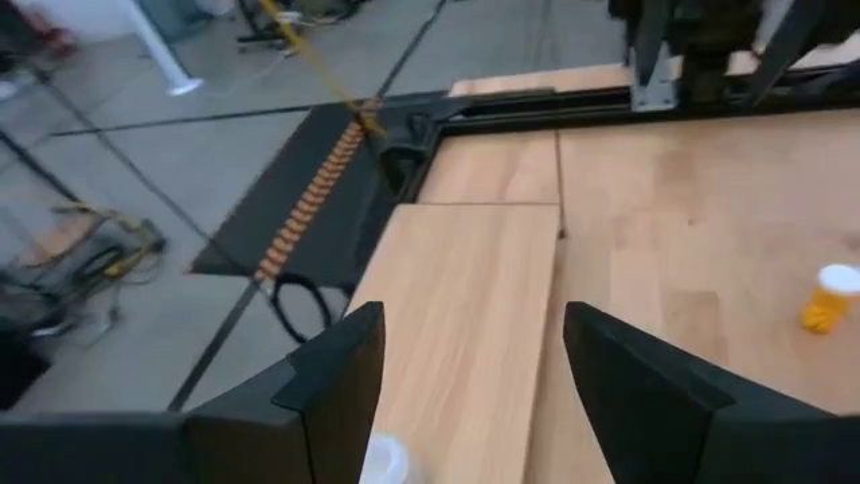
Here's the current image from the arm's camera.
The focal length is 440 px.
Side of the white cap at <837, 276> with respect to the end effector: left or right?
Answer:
right
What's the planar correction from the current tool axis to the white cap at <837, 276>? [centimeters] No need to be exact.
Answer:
right 29 cm / down 7 cm
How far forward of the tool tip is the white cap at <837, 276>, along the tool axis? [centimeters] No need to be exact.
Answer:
20 cm
